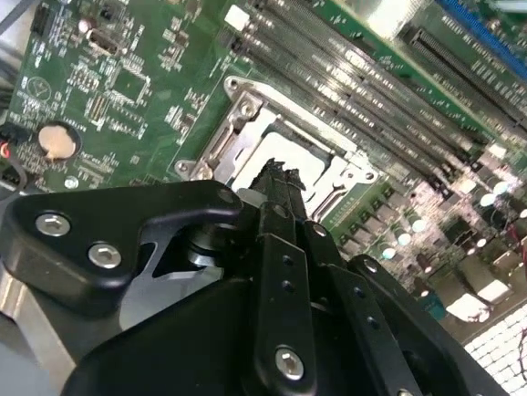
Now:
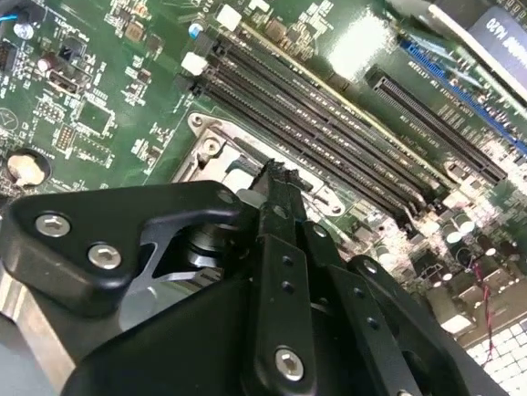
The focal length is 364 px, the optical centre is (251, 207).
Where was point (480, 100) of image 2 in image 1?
[516, 50]
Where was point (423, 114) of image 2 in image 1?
[459, 68]
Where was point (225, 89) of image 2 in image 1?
[263, 50]
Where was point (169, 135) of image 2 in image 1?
[204, 101]
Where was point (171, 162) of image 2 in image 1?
[205, 131]
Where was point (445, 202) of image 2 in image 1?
[479, 161]
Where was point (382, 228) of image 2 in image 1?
[414, 195]
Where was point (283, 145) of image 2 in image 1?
[318, 107]
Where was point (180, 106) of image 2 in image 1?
[216, 69]
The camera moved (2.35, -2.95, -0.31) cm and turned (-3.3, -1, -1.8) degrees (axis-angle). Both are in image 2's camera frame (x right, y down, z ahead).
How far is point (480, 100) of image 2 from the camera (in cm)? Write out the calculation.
Same point in image 1: (516, 50)
Lens distortion: small
Corrected for the turn = (516, 50) rotated by (3.3, 1, 1.8) degrees = (539, 31)
Disparity in y = 31 - 100 = -69 px
Pixels from centre = 31 - 207 = -176 px
Depth = (focal length * move down - pixels from centre * move ahead) / disparity = (364 * (-2.95) - (-176) * (-0.31)) / (-69) = (-1073.8 - 54.56) / (-69) = -1128.36 / (-69) = 16.4 cm
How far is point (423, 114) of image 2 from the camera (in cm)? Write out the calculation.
Same point in image 1: (459, 68)
Lens distortion: small
Corrected for the turn = (459, 68) rotated by (3.3, 1, 1.8) degrees = (477, 49)
Disparity in y = 49 - 114 = -65 px
Pixels from centre = 49 - 207 = -158 px
Depth = (focal length * move down - pixels from centre * move ahead) / disparity = (364 * (-2.95) - (-158) * (-0.31)) / (-65) = (-1073.8 - 48.98) / (-65) = -1122.78 / (-65) = 17.3 cm
